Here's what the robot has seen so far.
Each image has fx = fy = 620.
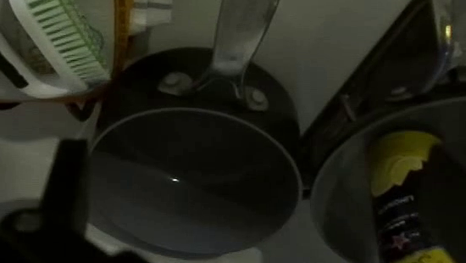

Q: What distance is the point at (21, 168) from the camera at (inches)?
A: 21.6 inches
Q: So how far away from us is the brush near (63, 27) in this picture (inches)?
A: 15.3 inches
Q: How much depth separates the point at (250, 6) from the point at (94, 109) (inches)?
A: 7.7 inches
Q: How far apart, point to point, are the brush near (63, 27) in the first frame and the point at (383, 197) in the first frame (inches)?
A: 9.5 inches
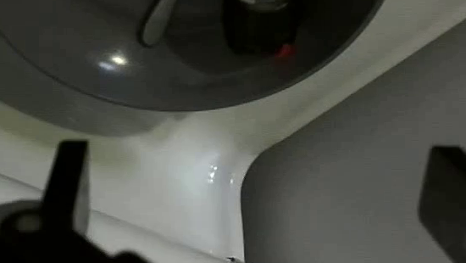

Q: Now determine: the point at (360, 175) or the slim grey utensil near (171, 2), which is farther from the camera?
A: The point at (360, 175)
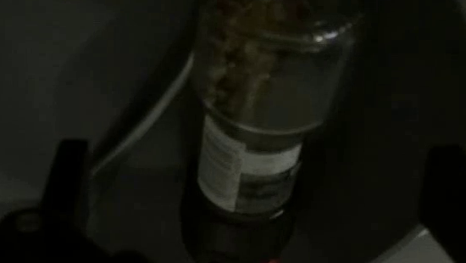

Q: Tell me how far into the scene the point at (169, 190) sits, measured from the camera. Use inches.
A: 10.0 inches
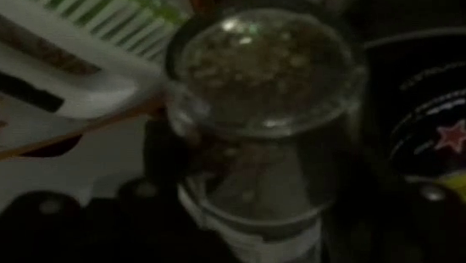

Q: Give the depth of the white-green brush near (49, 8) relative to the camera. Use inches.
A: 7.9 inches
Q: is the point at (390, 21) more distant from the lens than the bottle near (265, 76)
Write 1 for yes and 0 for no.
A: 1
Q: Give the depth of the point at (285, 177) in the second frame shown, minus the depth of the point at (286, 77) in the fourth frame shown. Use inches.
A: 15.5 inches
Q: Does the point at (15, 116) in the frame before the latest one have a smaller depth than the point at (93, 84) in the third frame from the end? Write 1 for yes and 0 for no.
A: 1
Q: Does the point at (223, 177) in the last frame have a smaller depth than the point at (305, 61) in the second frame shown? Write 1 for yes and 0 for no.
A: 1
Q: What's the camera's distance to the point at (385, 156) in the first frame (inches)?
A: 18.2 inches
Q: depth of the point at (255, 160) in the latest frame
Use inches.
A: 5.1 inches
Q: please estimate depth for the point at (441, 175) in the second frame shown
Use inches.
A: 6.3 inches
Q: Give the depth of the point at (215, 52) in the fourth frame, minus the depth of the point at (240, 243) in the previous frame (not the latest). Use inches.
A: -3.2 inches
